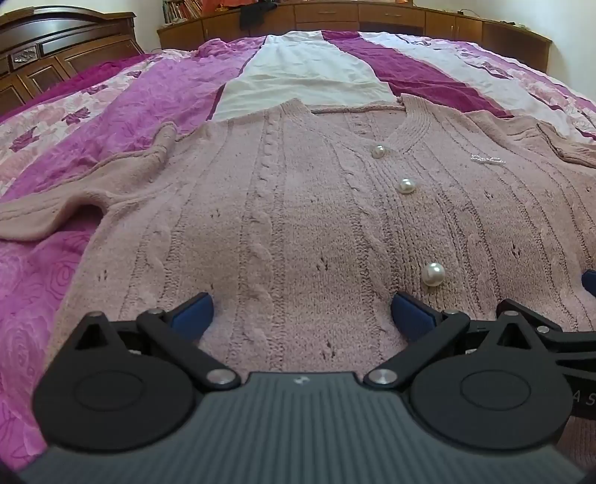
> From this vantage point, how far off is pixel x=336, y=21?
Pixel x=336, y=21 sits about 183.6 centimeters away.
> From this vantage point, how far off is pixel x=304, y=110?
Pixel x=304, y=110 sits about 33.9 centimeters away.
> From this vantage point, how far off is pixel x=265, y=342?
Pixel x=265, y=342 sits about 11.8 centimeters away.
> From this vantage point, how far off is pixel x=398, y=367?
Pixel x=398, y=367 sits about 6.2 centimeters away.
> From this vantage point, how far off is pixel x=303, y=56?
Pixel x=303, y=56 sits about 65.6 centimeters away.
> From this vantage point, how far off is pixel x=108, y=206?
Pixel x=108, y=206 sits about 18.2 centimeters away.
